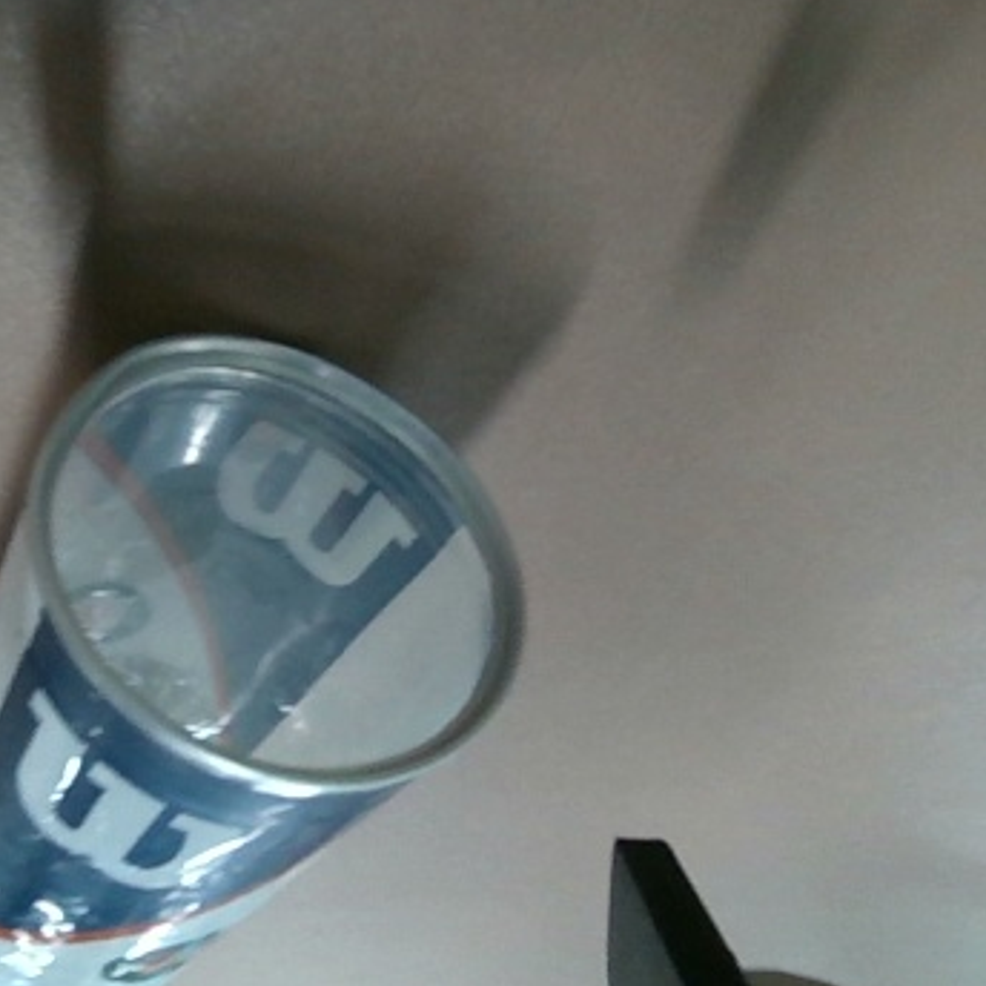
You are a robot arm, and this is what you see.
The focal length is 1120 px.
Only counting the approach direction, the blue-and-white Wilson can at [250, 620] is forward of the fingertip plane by 1.2 in.
